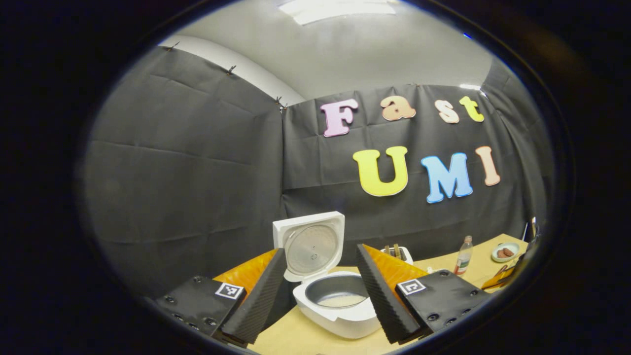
depth of the spot at (424, 95)
A rough figure will do.
=> 848 mm.
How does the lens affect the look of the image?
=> Fisheye distortion with dark, rounded edges.
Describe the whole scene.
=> A two-fingered gripper points toward a light wooden table holding a white rice cooker with its lid open, along with a bottle and a plate of food off to the right. Behind the table, black sheets cover the walls, and colourful letters on them spell "Fast UMI".
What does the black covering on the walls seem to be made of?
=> It looks like fabric, since it hangs with visible creases and folds.
Check whether the distance from the camera to the inner pot at pixel (339, 291) exceeds 900 mm. (Y/N)
=> N
